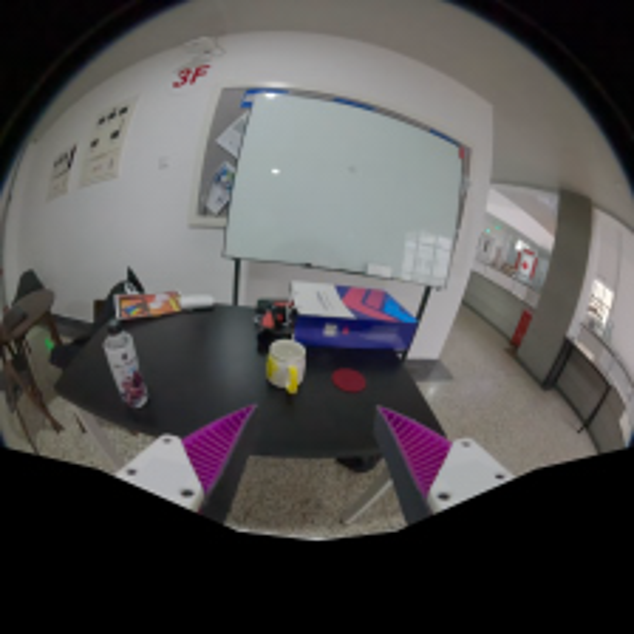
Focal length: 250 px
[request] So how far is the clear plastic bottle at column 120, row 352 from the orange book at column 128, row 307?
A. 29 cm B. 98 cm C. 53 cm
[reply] C
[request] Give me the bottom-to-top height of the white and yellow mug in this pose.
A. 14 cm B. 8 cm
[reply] B
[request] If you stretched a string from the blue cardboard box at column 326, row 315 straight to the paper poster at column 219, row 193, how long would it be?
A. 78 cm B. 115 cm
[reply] B
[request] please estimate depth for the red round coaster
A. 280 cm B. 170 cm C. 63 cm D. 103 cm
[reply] C
